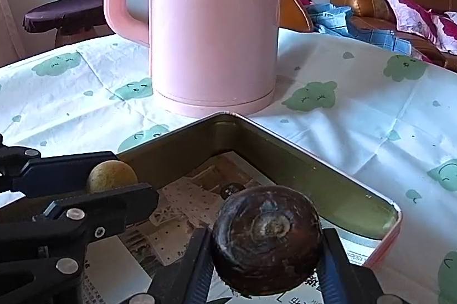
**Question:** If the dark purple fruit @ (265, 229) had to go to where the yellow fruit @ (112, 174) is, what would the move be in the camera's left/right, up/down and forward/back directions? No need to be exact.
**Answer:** 3 inches left, then 1 inch up, then 1 inch forward.

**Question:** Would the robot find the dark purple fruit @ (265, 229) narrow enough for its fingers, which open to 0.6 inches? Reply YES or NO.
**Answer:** NO.

